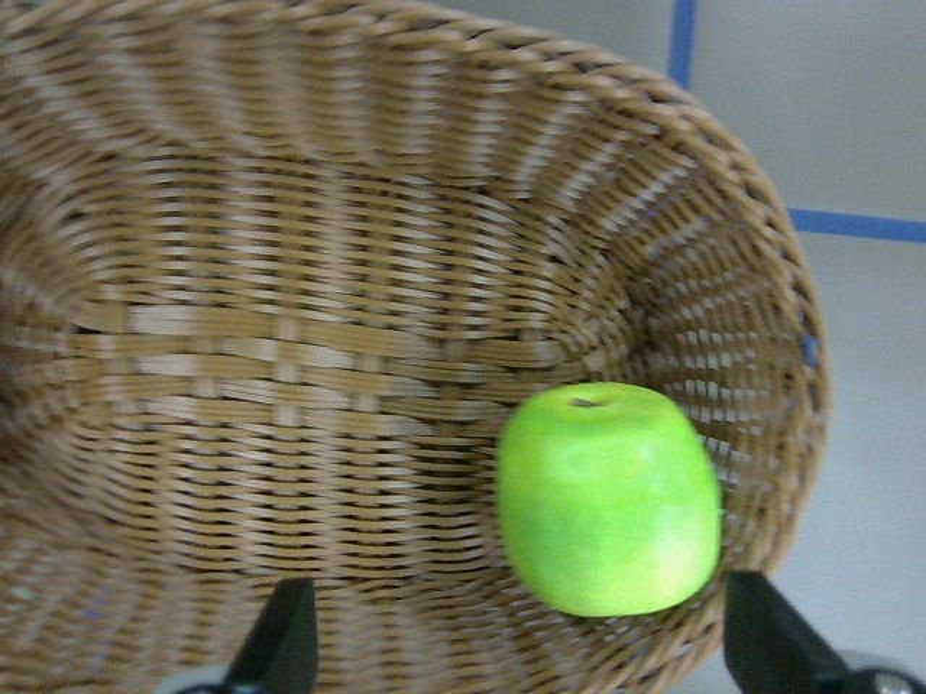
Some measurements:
> alignment move for the green apple at (609, 490)? Roughly is fine.
right: 3 cm, up: 0 cm
> find the forward offset of the green apple at (609, 490) from the fingertips along the gripper's pointing direction
Roughly is fine.
6 cm
